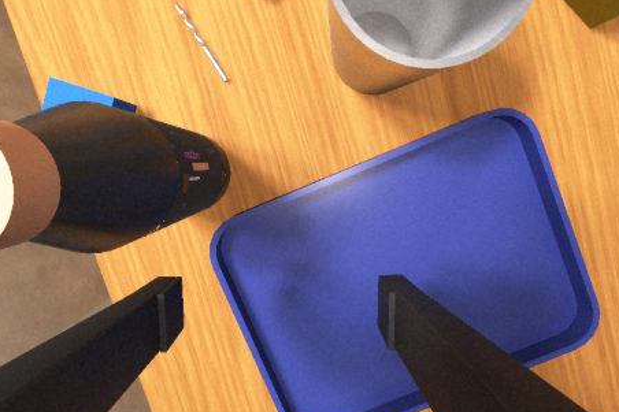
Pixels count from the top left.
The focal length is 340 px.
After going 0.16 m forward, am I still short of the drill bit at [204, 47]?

No

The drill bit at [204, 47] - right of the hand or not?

No

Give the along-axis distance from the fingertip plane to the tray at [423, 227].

8.1 cm

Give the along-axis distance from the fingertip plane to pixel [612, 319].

8.3 cm

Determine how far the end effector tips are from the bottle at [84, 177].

8.5 cm

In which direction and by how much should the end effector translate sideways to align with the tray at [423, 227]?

8.7 cm right

